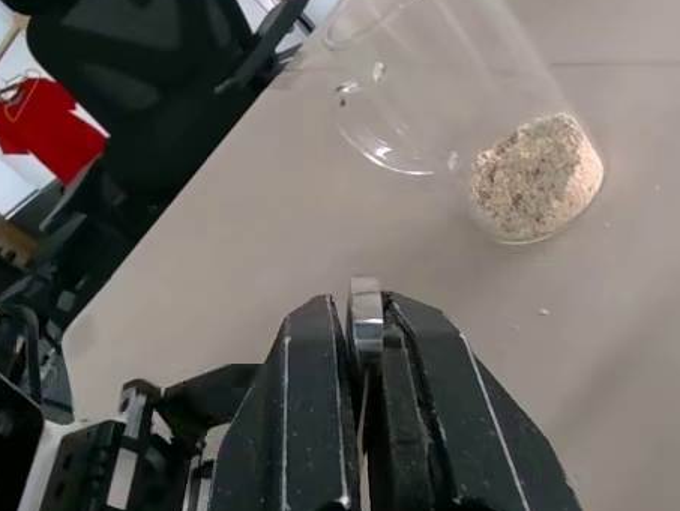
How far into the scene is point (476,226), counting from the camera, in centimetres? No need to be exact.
29 centimetres
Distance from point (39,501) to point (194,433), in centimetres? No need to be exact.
6 centimetres
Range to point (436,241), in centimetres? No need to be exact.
30 centimetres
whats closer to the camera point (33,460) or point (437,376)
point (437,376)
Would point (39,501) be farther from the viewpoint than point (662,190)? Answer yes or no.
no
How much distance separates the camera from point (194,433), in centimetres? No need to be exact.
23 centimetres
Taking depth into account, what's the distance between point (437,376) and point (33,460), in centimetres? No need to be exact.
18 centimetres
